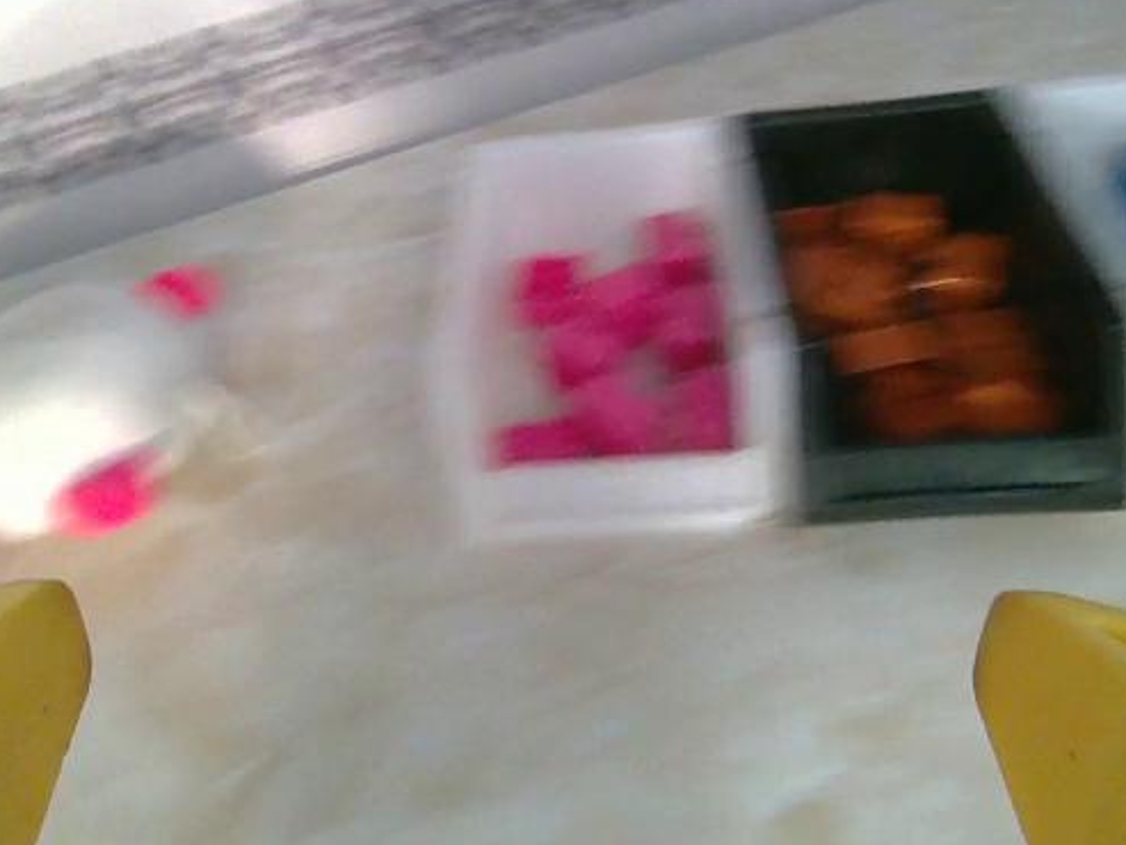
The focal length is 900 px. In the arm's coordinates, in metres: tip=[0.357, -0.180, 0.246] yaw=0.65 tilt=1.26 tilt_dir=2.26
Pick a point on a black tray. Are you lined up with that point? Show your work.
Black tray: pixel (944, 145)
Where the gripper would land, going straight down: below the image
Gap right in the image ≈ 0.168 m
Gap up in the image ≈ 0.298 m
Image right, in the arm's axes = (cos(yaw), sin(yaw)) = (cos(0.65), sin(0.65)) = (0.796, 0.605)
Image up, in the arm's axes = (-sin(yaw), cos(yaw)) = (-0.605, 0.796)
Move = gap right × image right + gap up × image up = 0.168 × (0.796, 0.605) + 0.298 × (-0.605, 0.796) = (-0.047, 0.339) m
Target = tip + move = (0.357, -0.180) + (-0.047, 0.339) = (0.310, 0.159) m
Length of the move = √((-0.047)² + 0.339²) = 0.342 m
Lined up (within 0.02 m)? 0.342 ≥ 0.02, so no
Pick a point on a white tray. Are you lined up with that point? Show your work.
White tray: pixel (540, 195)
Where the gripper would land, going straight down: below the image
Gap right in the image ≈ -0.016 m
Gap up in the image ≈ 0.303 m
Image right, in the arm's axes = (cos(yaw), sin(yaw)) = (cos(0.65), sin(0.65)) = (0.796, 0.605)
Image up, in the arm's axes = (-sin(yaw), cos(yaw)) = (-0.605, 0.796)
Move = gap right × image right + gap up × image up = -0.016 × (0.796, 0.605) + 0.303 × (-0.605, 0.796) = (-0.196, 0.232) m
Target = tip + move = (0.357, -0.180) + (-0.196, 0.232) = (0.161, 0.052) m
Length of the move = √((-0.196)² + 0.232²) = 0.304 m
Lined up (within 0.02 m)? 0.304 ≥ 0.02, so no
